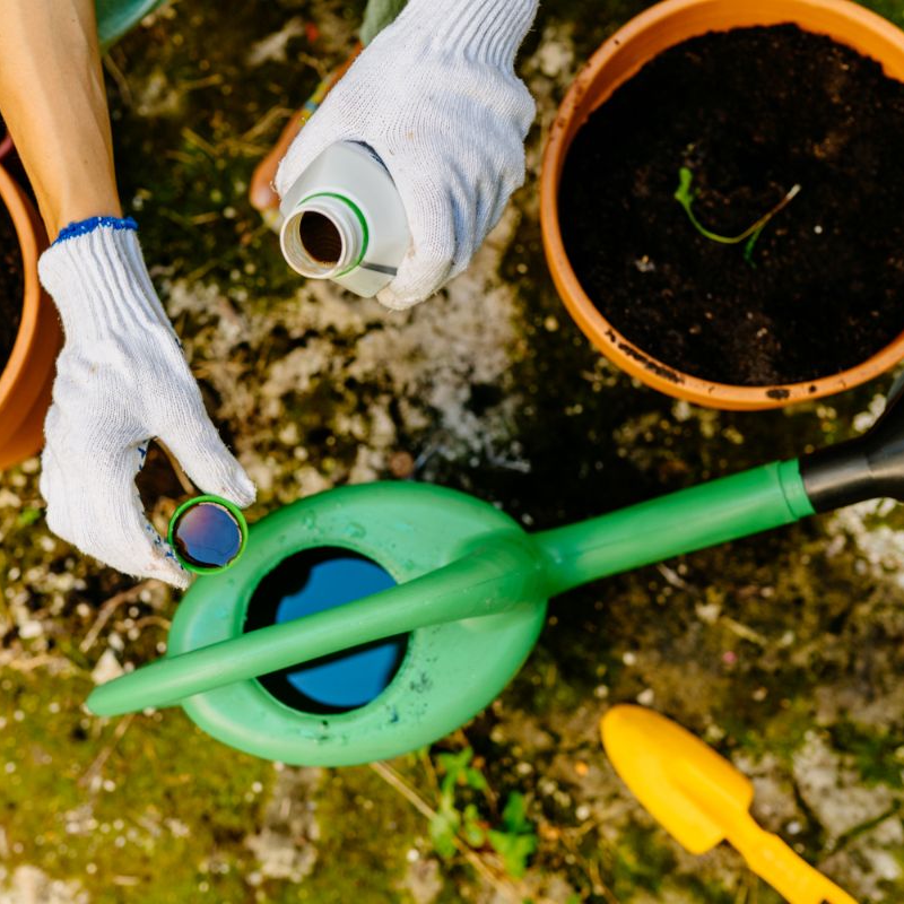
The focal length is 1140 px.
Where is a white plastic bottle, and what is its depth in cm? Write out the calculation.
Position in the image: (345, 219)
Opposite edges: (335, 144), (356, 293)
Span in pixels = √((356 − 335)² + (293 − 144)²) = 150 px
Physical span ≈ 7.2 cm
Distance from the camera = focal length × physical span / span in pixels = 1140 × 7.2 / 150 = 54.7 cm
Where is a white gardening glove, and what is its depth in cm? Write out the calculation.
Position in the image: (121, 401)
Opposite edges: (94, 219), (142, 575)
Span in pixels = √((142 − 94)² + (575 − 219)²) = 359 px
Physical span ≈ 19.0 cm
Distance from the camera = focal length × physical span / span in pixels = 1140 × 19.0 / 359 = 60.3 cm
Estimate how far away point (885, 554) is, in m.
0.781
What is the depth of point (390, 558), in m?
0.686
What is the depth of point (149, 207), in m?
0.833
